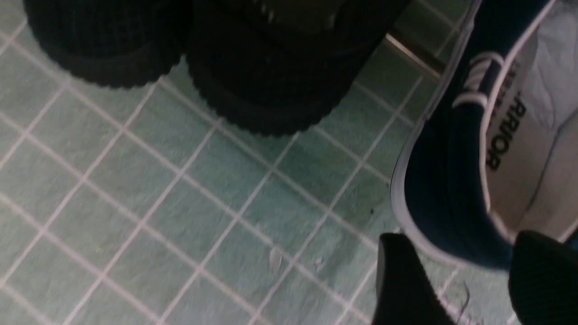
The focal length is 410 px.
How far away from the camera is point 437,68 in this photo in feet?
0.95

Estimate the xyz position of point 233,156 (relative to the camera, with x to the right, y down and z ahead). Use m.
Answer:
(-0.038, -0.006, 0.280)

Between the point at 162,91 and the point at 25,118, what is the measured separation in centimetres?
9.5

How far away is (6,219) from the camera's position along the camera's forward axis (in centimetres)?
27.9

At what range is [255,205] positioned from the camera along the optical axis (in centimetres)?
27.9

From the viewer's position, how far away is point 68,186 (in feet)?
0.91

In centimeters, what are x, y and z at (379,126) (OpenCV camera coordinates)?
(6.3, -2.8, 28.6)

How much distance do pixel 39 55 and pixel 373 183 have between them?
0.25 m

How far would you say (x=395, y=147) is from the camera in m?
0.28

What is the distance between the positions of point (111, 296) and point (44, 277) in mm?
48

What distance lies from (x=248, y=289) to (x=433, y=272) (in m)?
0.13

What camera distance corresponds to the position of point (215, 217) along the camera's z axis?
0.912 feet

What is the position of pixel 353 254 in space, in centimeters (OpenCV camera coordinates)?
(4.4, 6.1, 28.0)

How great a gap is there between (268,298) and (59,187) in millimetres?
160

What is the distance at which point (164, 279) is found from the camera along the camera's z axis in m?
0.28

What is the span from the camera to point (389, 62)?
29.1cm

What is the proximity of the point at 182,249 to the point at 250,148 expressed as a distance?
8.2 centimetres

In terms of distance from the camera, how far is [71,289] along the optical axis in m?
0.28
